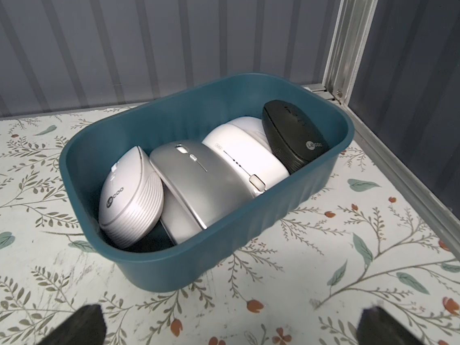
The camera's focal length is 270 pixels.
Horizontally, the white oval plastic mouse at (133, 195) is offset from the gripper to the left.
Horizontally, the storage box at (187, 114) is offset from the gripper to the left.
Horizontally, the black mouse at (298, 144) is offset from the gripper to the right.
Projected onto the approach axis, the distance from the fingertips to the storage box comes to 0.236m.
Only counting the approach direction, the white oval plastic mouse at (133, 195) is forward of the fingertip plane by 0.116m.
Along where the gripper points, the separation between its tips and the black mouse at (298, 144) is 0.180m.
